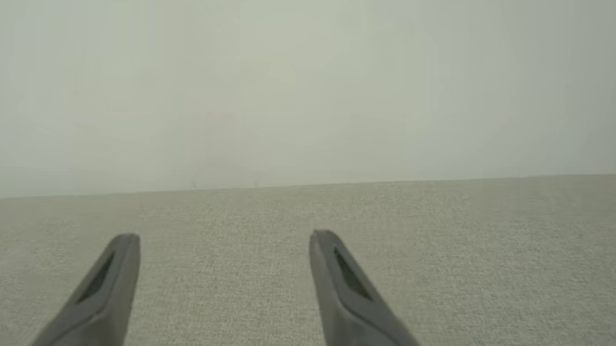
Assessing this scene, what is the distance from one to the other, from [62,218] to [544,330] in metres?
0.44

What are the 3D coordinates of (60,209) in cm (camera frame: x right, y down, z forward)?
(-28.1, 3.9, 44.6)

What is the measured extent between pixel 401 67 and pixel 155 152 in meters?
0.38

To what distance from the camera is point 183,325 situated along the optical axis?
26.3 centimetres

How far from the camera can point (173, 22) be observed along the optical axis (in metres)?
0.59

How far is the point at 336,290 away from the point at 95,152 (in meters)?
0.68

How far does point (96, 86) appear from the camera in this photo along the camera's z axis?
62.6 cm

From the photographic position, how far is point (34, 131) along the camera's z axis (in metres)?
0.66

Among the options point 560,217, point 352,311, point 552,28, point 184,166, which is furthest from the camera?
point 184,166

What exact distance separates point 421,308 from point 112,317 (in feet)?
0.76

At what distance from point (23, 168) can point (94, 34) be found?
0.28 metres

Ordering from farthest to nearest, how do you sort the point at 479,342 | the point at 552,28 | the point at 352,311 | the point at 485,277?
1. the point at 552,28
2. the point at 485,277
3. the point at 479,342
4. the point at 352,311

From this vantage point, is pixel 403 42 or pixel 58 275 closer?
pixel 58 275

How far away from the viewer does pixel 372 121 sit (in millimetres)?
624

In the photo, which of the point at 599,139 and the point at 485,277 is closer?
the point at 485,277

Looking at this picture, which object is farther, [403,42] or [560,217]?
[403,42]

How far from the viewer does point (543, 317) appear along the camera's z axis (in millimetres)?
265

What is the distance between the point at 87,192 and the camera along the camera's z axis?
689mm

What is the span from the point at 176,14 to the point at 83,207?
29.7 cm

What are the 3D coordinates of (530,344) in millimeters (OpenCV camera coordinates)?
(125, 97, 246)

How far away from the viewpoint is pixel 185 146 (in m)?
0.65

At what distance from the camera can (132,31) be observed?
1.962ft

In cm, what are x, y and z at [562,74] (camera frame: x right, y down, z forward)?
(31.0, -11.8, 59.1)
